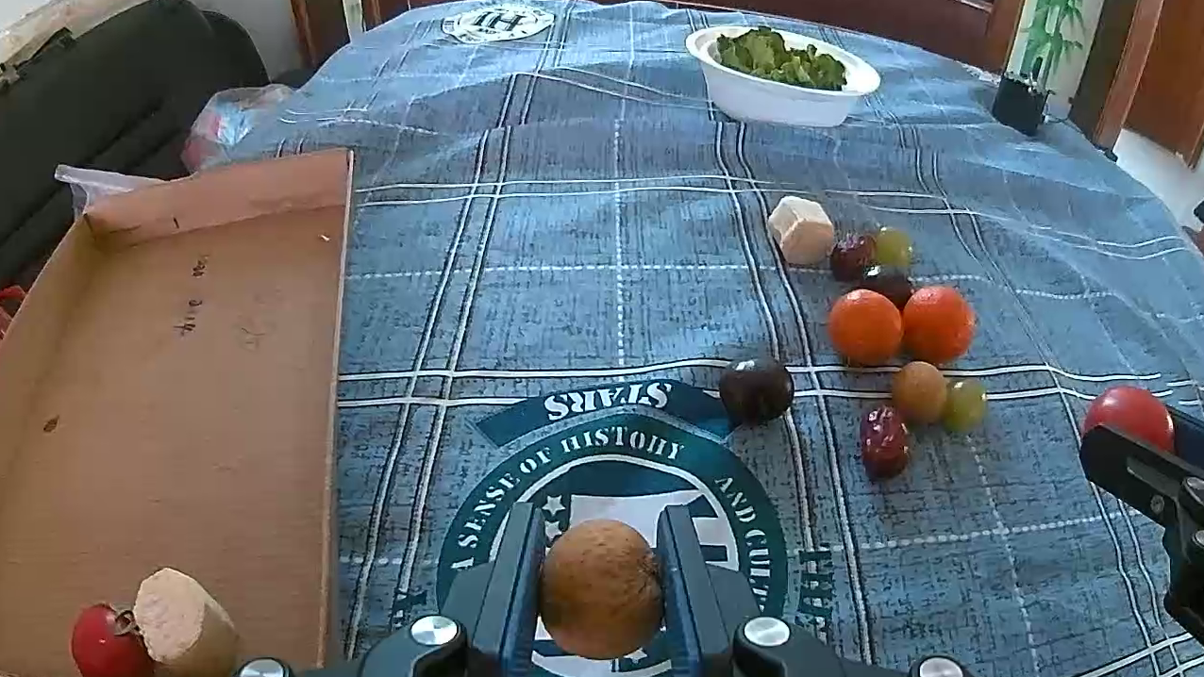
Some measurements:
Would denying that the pale cut chunk is to the left of the brown fruit located at (919, 391) be a mistake?
yes

If someone wrongly assumed the pale cut chunk and the green grape located at (966, 403) were equally far from the camera, would they overestimate or underestimate how big the pale cut chunk is compared with the green grape located at (966, 403)?
overestimate

Suppose the planner mirrors the frame horizontally. Which side, left or right, holds the green grape located at (966, 403)?
left

After a left-right flip of the picture, where would the dark plum sit relative to the green grape located at (966, 403): left or right?
right

Tap the printed round emblem on its side farthest from the red date. Does it scoot right or left as the camera sees it?
right

Tap the pale cut chunk on its right side, camera view. Does the pale cut chunk end up farther or closer, relative to the printed round emblem?
farther

